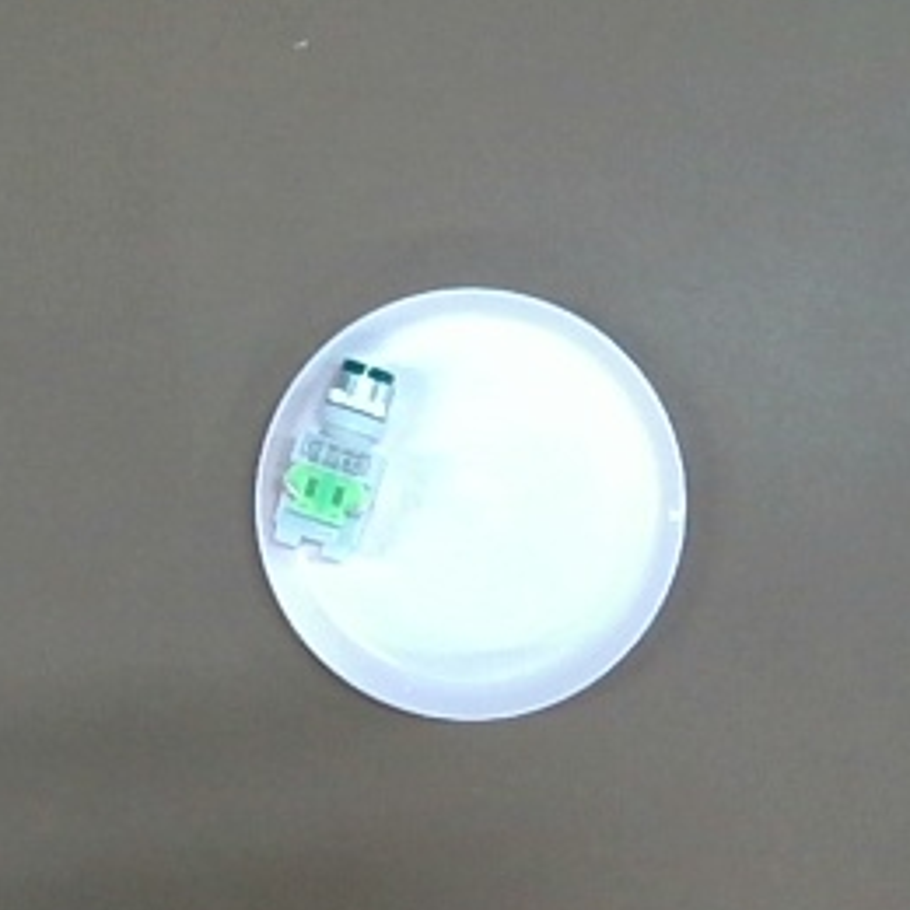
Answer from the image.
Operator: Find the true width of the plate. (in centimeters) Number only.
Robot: 18.3
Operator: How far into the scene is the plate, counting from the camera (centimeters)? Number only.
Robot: 59.3
